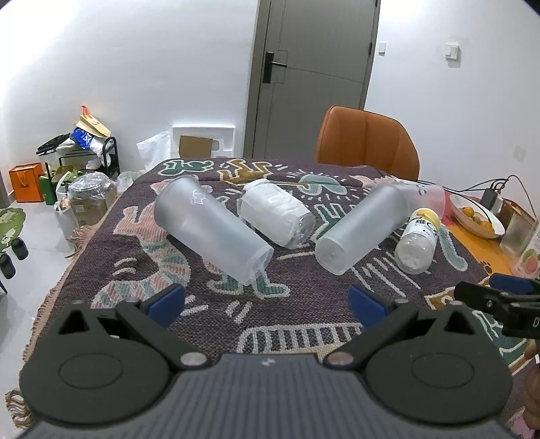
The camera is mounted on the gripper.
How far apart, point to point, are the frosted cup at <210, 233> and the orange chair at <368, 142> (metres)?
Just about 0.853 metres.
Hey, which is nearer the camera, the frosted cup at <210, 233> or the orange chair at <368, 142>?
The frosted cup, it seems.
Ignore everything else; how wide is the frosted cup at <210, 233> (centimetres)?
6.6 centimetres, roughly.
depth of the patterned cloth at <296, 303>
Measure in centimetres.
I'd say 27.7 centimetres.
